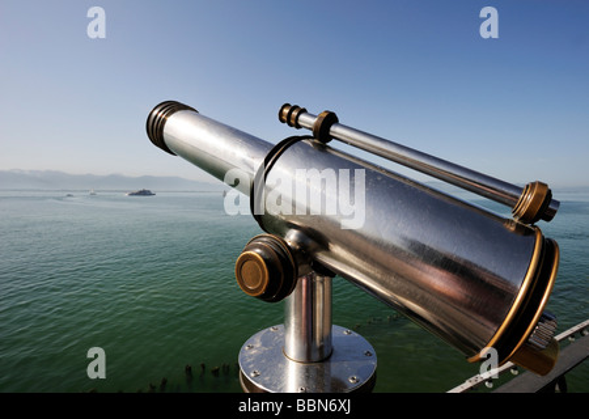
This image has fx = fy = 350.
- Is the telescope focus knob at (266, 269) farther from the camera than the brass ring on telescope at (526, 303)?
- Yes.
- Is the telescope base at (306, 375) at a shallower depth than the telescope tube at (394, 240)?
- No.
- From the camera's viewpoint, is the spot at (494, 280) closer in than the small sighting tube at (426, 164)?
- Yes.
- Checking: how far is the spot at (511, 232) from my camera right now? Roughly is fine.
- The depth is 42 cm.
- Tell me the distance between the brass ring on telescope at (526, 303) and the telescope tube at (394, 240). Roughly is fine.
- Around 16 cm, point to point.
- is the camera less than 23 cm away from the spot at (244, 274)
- No.
